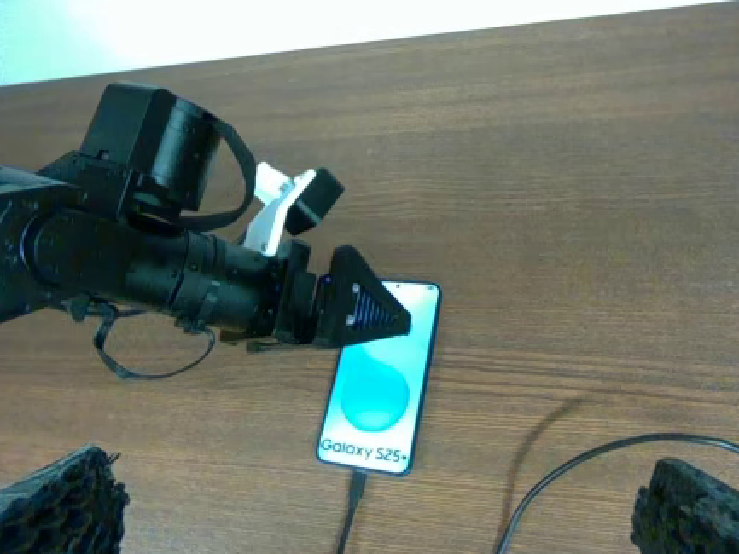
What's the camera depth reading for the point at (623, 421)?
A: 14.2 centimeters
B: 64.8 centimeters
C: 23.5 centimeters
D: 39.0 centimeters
D
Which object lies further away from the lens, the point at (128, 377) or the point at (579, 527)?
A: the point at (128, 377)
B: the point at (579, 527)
A
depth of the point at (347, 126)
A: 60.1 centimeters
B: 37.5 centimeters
A
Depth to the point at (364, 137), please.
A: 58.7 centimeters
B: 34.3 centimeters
A
